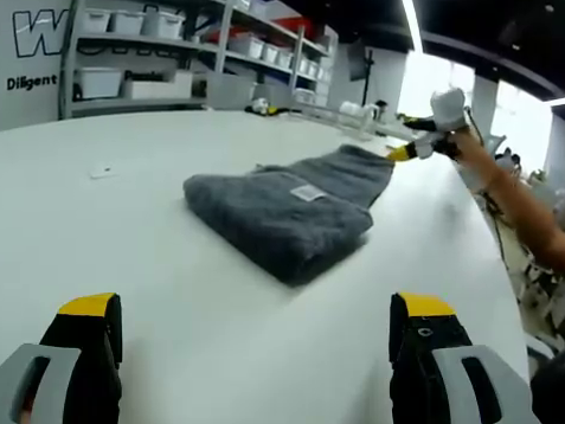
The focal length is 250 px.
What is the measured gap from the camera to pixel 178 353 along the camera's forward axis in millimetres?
123

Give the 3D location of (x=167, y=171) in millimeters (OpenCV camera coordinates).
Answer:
(-178, -62, 358)

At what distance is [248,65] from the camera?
3259mm

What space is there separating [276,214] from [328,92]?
5.59 meters

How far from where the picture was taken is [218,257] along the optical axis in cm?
21.3

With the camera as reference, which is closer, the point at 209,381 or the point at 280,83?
the point at 209,381

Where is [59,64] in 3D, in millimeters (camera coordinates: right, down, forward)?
(-1954, -1275, 1261)

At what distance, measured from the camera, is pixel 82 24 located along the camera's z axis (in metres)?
1.02

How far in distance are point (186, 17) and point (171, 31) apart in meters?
0.86

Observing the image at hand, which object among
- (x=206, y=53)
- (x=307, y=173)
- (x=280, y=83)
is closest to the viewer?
(x=307, y=173)

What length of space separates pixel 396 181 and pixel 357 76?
205.2 cm

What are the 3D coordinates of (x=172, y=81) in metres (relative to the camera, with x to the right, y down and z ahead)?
(-1.085, -1.303, 2.093)

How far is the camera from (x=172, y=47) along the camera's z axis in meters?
2.12

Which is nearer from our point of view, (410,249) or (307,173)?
(410,249)

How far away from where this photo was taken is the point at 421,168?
83.0 cm

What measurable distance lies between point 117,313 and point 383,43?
6455 mm

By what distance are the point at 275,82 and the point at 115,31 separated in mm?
2984

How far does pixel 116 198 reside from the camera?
25.2 cm

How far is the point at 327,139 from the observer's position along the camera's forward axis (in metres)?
0.90

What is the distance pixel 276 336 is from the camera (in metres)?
0.15

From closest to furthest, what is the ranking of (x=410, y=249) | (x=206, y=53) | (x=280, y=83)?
(x=410, y=249) → (x=206, y=53) → (x=280, y=83)

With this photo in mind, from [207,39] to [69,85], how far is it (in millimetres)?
1905

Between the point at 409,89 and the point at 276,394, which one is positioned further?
the point at 409,89
